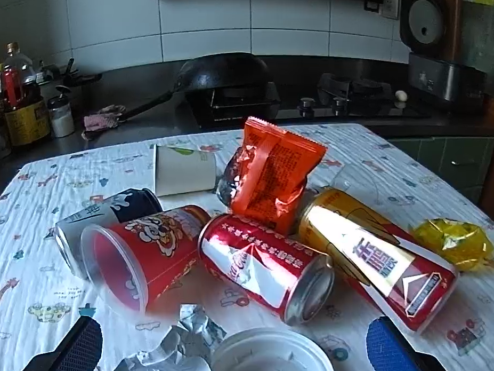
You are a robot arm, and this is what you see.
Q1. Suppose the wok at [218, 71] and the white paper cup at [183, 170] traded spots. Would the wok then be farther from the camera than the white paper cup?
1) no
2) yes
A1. 1) no

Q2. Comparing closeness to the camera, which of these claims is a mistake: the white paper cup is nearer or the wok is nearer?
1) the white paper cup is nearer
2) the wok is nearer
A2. 2) the wok is nearer

